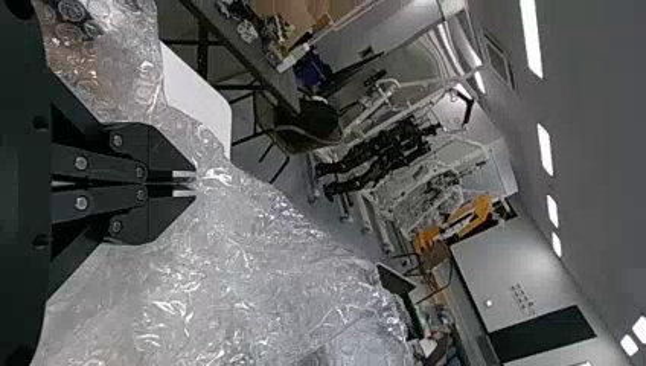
For this image, determine the depth of the surface at (265,80).
The distance between the lens and the surface at (265,80) is 1.55 m.

In the actual world, the surface at (343,159) is how far from the surface at (416,63)?
Between the surface at (343,159) and the surface at (416,63), the distance is 2.52 m.

Is the surface at (416,63) nearer the camera than the surface at (576,41), or is it the reverse?
From the camera's viewpoint, the closer of the surface at (416,63) and the surface at (576,41) is the surface at (576,41).

Depth to the surface at (310,163), please.
The camera sees the surface at (310,163) at a depth of 3.57 m.

How far away from the viewer does the surface at (343,159) sit?
The surface at (343,159) sits 3.29 m from the camera.

The surface at (576,41) is how far from the surface at (338,133)?
The surface at (576,41) lies at a distance from the surface at (338,133) of about 2.44 m.

